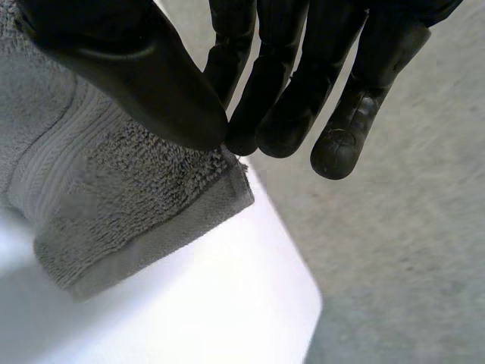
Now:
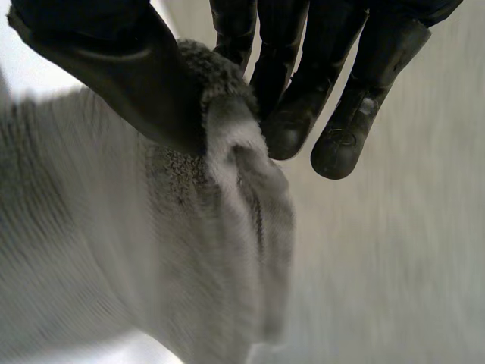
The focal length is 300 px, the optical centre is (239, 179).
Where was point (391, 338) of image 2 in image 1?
[436, 345]
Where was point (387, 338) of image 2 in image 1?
[432, 345]
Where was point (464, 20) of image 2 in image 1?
[448, 56]
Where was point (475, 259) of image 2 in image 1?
out of view
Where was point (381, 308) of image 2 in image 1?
[420, 315]
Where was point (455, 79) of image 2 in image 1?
[451, 103]
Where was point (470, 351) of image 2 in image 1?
out of view
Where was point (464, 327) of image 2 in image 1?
out of view
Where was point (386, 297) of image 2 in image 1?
[424, 304]
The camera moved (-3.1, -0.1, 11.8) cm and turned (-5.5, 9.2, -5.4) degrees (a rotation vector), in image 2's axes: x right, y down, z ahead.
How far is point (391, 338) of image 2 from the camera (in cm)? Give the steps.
Same point in image 1: (436, 345)
Lens distortion: small
Without the rotation = (436, 345) rotated by (5.5, -9.2, 5.4) degrees = (353, 311)
Disparity in x = 353 - 391 = -38 px
Pixels from centre = 353 - 239 = 114 px
Depth = (focal length * move right - pixels from centre * move ahead) / disparity = (300 * (-3.1) - 114 * 11.8) / (-38) = (-930 - 1345.2) / (-38) = -2275.2 / (-38) = 59.9 cm
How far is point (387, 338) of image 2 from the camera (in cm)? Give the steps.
Same point in image 1: (432, 345)
Lens distortion: small
Without the rotation = (432, 345) rotated by (5.5, -9.2, 5.4) degrees = (350, 311)
Disparity in x = 350 - 387 = -37 px
Pixels from centre = 350 - 239 = 111 px
Depth = (focal length * move right - pixels from centre * move ahead) / disparity = (300 * (-3.1) - 111 * 11.8) / (-37) = (-930 - 1309.8) / (-37) = -2239.8 / (-37) = 60.5 cm
